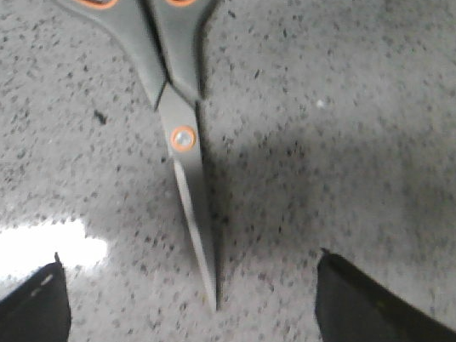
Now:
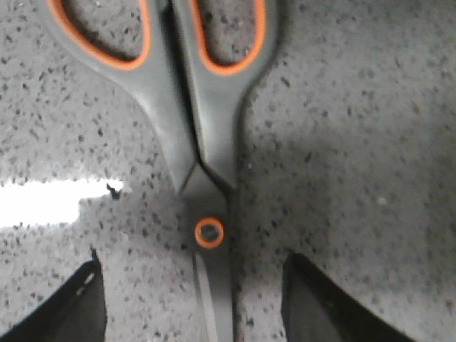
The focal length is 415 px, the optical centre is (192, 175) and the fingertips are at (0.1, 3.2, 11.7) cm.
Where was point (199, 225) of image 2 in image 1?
[173, 134]
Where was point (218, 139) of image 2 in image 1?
[181, 57]
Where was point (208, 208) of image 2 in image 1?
[180, 119]
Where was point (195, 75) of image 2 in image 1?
[158, 9]
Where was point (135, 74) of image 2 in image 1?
[111, 11]
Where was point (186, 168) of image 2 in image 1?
[159, 86]
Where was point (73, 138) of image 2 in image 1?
[64, 75]
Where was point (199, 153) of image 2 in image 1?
[168, 73]
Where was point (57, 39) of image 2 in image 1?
out of view
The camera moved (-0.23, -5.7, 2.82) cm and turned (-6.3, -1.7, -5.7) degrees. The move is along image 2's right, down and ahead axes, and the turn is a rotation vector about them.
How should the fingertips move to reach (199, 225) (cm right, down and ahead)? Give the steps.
In image 1: (173, 134)
Lens distortion: small
With the camera's turn undone = (173, 134) rotated by (6.3, 1.7, 5.7) degrees = (192, 86)
Shift in y = 86 - 225 = -139 px
Pixels from centre = 86 - 175 = -89 px
Depth = (focal length * move down - pixels from centre * move ahead) / shift = (415 * (-5.7) - (-89) * 2.82) / (-139) = (-2365.5 - (-250.98)) / (-139) = -2114.52 / (-139) = 15.2 cm
Right of the camera = (x - centre x) * depth / focal length = (199 - 192) * 15.2 / 415 = 0.3 cm
Down from the camera = (y - centre y) * depth / focal length = (225 - 175) * 15.2 / 415 = 1.8 cm
From the fingertips = (right, down, depth) - fingertips = (0.3, 1.8, 15.2) - (0.1, 3.2, 11.7) = (0.2, -1.4, 3.5) cm
Between the fingers? no
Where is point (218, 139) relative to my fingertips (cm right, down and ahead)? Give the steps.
In image 1: (181, 57)
Lens distortion: small
With the camera's turn undone = (181, 57) rotated by (6.3, 1.7, 5.7) degrees = (208, 6)
Shift in y = 6 - 139 = -133 px
Pixels from centre = 6 - 175 = -169 px
Depth = (focal length * move down - pixels from centre * move ahead) / shift = (415 * (-5.7) - (-169) * 2.82) / (-133) = (-2365.5 - (-476.58)) / (-133) = -1888.92 / (-133) = 14.2 cm
Right of the camera = (x - centre x) * depth / focal length = (218 - 192) * 14.2 / 415 = 0.9 cm
Down from the camera = (y - centre y) * depth / focal length = (139 - 175) * 14.2 / 415 = -1.2 cm
From the fingertips = (right, down, depth) - fingertips = (0.9, -1.2, 14.2) - (0.1, 3.2, 11.7) = (0.8, -4.4, 2.5) cm
Between the fingers? no
